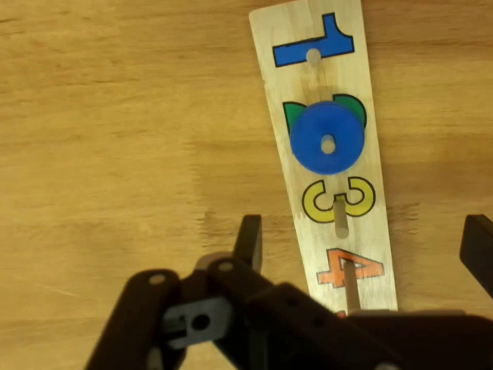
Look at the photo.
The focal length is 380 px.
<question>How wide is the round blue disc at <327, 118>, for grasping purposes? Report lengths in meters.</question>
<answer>approx. 0.037 meters</answer>
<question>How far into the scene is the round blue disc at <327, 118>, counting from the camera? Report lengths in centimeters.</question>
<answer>approx. 19.0 centimeters</answer>
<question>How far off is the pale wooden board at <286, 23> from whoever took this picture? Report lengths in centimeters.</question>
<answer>approx. 18.6 centimeters</answer>
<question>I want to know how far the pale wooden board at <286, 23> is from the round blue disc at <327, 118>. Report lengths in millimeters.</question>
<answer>approx. 51 millimeters</answer>
